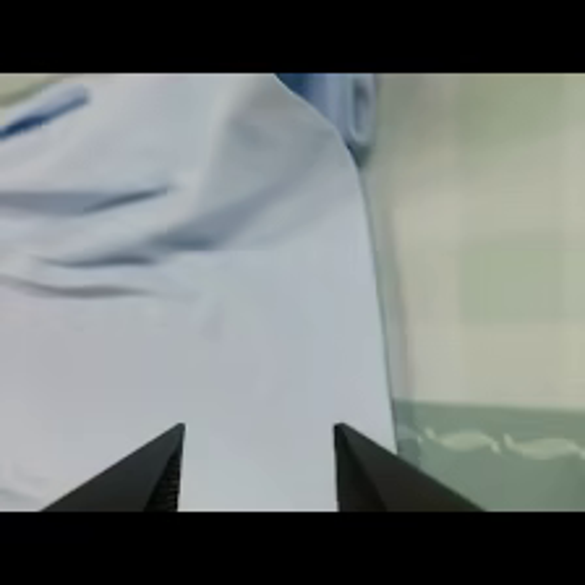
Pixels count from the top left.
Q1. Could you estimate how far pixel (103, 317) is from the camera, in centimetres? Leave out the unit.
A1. 41.5

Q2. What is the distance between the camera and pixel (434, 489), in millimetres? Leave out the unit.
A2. 142

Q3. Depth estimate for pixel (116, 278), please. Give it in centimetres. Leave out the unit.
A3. 39.7

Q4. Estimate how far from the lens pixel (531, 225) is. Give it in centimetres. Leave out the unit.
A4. 24.3

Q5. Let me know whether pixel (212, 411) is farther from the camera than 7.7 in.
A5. Yes.

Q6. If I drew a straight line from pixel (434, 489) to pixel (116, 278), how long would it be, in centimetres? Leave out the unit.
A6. 29.7

